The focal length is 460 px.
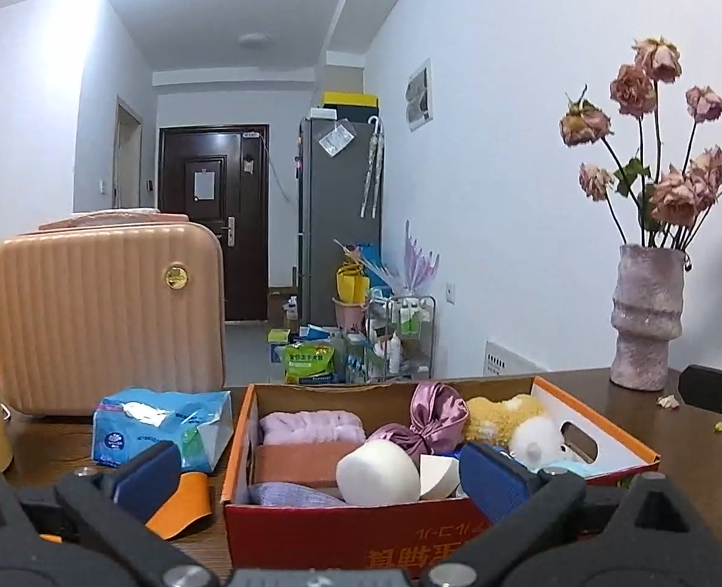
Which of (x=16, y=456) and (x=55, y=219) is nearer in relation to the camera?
(x=16, y=456)

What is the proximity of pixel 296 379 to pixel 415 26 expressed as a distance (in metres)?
2.25

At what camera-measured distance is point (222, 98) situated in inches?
168.93

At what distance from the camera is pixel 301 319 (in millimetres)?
3225

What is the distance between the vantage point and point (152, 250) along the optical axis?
456 millimetres

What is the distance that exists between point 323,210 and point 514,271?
179.3 centimetres

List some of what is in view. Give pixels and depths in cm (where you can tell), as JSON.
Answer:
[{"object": "lilac towel", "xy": [311, 426], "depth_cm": 41.4}, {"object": "orange-rimmed cardboard box", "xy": [348, 526], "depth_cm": 23.7}, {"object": "orange cloth", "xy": [180, 505]}, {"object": "pink suitcase", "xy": [105, 316], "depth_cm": 44.9}, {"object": "purple satin bow", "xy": [429, 416], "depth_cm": 42.7}, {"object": "brown cloth", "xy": [300, 459], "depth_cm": 36.3}]

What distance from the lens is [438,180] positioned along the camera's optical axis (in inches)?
83.16

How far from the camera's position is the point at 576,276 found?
3.792ft

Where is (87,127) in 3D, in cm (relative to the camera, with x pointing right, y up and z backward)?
(-167.4, 108.8, -234.4)

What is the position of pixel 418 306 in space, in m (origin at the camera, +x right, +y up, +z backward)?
(0.268, -0.061, -2.124)

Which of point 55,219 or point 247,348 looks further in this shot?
point 247,348

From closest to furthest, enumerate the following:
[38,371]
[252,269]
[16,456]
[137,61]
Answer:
1. [16,456]
2. [38,371]
3. [137,61]
4. [252,269]

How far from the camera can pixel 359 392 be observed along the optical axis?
0.46 meters

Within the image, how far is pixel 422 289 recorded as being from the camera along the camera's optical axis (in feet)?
7.71

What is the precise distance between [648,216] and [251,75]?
4.37 m

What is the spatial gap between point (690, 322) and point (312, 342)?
2.37 meters

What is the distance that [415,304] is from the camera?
215.2 centimetres
